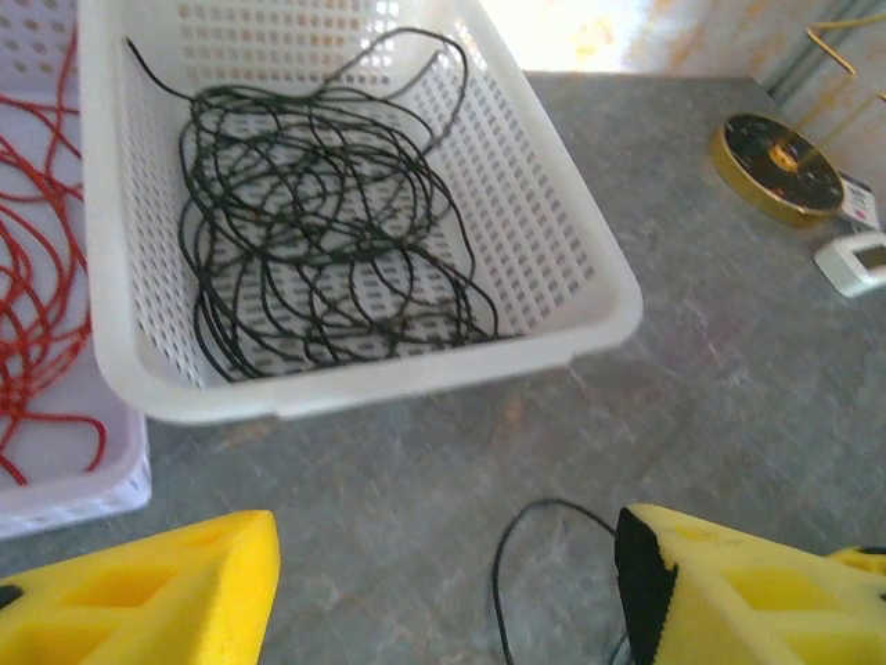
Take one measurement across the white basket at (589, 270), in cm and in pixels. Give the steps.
True size: about 26.4 cm
Edges: (86, 214), (589, 196)
Size in the image = sqrt((589 - 86)^2 + (214 - 196)^2) = 503 px
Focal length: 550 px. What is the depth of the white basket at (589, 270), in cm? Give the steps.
Depth = focal length * true size / size in the image = 550 * 26.4 / 503 = 28.9 cm
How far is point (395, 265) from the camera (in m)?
0.388
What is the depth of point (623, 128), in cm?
57.4
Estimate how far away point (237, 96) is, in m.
0.423
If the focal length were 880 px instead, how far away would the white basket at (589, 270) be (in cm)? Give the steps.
Depth = focal length * true size / size in the image = 880 * 26.4 / 503 = 46.2 cm
